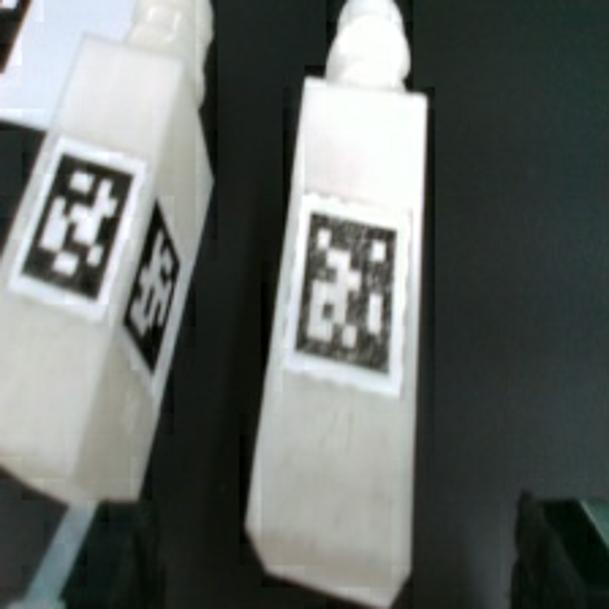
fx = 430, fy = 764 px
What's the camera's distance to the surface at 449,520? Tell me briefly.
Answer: Depth: 107 millimetres.
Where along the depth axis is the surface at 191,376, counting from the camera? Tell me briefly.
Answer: About 119 millimetres from the camera.
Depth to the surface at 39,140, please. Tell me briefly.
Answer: Roughly 143 millimetres from the viewpoint.
